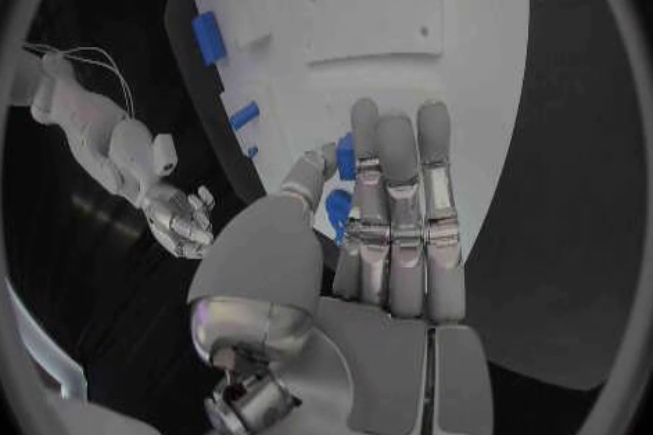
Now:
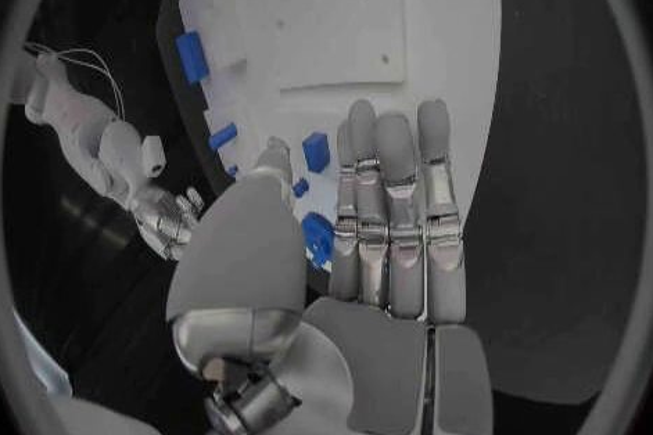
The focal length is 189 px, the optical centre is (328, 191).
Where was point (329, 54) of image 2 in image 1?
[364, 26]
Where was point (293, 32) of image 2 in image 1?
[325, 4]
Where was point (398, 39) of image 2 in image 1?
[436, 13]
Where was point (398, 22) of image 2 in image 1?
out of view
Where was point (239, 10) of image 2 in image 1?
out of view
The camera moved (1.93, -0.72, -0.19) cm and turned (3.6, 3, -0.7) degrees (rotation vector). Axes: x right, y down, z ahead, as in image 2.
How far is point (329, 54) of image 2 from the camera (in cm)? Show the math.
In image 1: (364, 26)
Lens distortion: too large to triangulate
Estimated depth ≈ 11.7 cm
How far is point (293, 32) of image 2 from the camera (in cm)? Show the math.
In image 1: (325, 4)
Lens distortion: too large to triangulate
Estimated depth ≈ 12.1 cm
